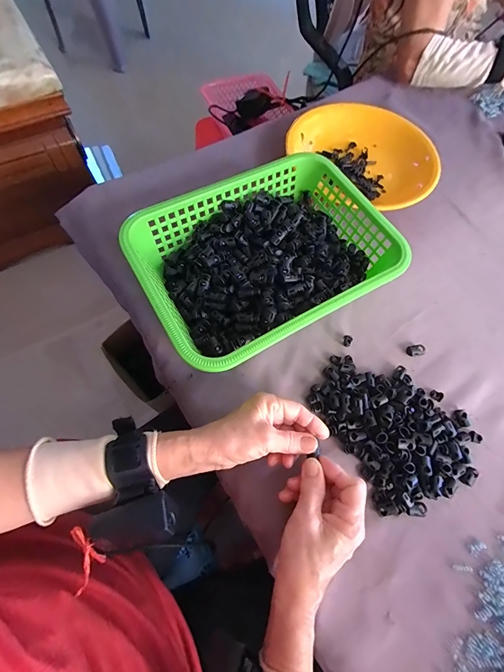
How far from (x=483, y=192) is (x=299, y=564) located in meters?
0.63

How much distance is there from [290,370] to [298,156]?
0.952 feet

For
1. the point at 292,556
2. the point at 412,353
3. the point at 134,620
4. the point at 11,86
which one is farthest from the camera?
the point at 11,86

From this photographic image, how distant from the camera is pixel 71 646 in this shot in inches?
9.29

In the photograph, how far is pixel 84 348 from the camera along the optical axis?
4.457ft

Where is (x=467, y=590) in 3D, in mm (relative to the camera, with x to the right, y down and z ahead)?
(213, 251, 310)

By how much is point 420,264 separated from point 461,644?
430mm

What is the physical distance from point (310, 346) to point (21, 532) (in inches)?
14.21

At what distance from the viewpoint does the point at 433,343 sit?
1.362 feet

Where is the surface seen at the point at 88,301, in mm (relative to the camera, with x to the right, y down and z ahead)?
(-667, -143, 1274)

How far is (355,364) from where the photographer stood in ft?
1.28

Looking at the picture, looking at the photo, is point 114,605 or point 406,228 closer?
point 114,605

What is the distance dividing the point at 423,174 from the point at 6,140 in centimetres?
85.2

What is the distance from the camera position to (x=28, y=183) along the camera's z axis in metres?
0.78

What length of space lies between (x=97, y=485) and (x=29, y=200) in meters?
0.86

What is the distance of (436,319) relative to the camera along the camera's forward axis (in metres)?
0.43

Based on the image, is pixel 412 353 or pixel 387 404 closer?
pixel 387 404

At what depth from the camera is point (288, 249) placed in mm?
388

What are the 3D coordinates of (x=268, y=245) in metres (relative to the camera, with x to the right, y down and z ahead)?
(0.021, -0.112, 0.388)

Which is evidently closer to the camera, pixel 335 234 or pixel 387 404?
pixel 387 404

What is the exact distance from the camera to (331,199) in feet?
1.44

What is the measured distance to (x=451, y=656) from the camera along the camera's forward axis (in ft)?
0.95

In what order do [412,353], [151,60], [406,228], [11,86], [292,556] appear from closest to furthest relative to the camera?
[292,556], [412,353], [406,228], [11,86], [151,60]
